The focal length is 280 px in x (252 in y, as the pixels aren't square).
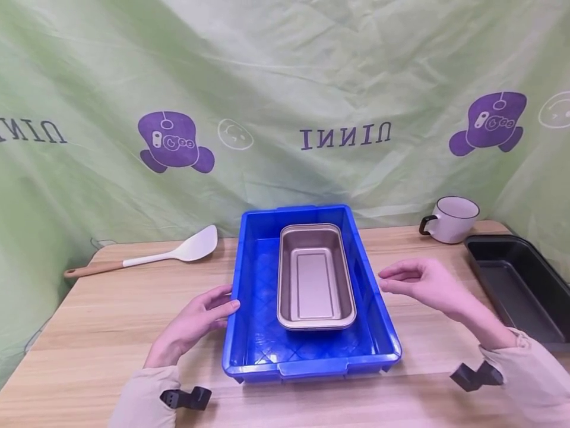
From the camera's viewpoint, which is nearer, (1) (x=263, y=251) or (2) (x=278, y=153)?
(2) (x=278, y=153)

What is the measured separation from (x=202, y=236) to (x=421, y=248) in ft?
1.70

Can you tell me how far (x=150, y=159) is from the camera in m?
0.54

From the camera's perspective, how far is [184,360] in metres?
0.46

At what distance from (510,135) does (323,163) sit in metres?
0.38

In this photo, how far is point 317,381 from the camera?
1.400ft

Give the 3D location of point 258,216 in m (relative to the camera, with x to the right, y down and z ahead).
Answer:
(-0.060, 0.006, 0.642)

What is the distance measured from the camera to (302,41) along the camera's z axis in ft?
1.38

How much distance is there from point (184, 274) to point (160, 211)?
0.561ft

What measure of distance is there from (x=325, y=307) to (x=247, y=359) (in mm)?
164

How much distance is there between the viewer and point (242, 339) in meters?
0.47

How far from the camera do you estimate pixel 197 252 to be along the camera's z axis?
0.65m

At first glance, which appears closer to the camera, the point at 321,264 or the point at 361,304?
the point at 361,304

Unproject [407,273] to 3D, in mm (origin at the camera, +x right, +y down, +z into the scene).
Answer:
(181, 97, 398)

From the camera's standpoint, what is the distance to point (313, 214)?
0.63 m

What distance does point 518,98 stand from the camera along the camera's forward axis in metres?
0.49

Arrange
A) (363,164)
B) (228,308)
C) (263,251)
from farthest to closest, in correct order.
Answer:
(263,251) > (363,164) > (228,308)

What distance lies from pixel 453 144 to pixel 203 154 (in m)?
0.51

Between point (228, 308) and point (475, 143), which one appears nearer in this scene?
point (228, 308)

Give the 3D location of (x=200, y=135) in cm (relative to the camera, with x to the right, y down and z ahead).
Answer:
(-16.3, -16.8, 53.8)

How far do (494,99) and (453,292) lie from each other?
42.5cm

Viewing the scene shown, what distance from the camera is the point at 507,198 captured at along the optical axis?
628 mm

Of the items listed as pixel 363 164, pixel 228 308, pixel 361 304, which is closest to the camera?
pixel 228 308
